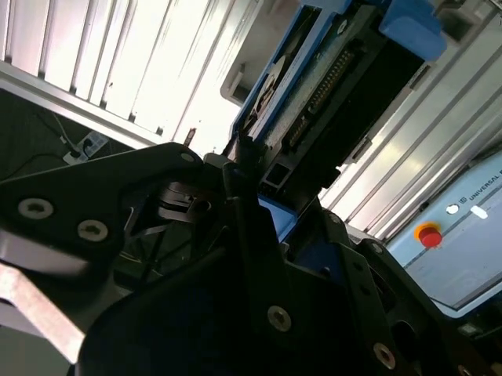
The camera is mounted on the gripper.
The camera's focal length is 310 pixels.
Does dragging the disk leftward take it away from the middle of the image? no
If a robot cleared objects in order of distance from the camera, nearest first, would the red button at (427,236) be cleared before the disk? no
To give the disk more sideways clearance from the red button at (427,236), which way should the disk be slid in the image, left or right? left
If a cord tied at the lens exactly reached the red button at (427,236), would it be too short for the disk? no
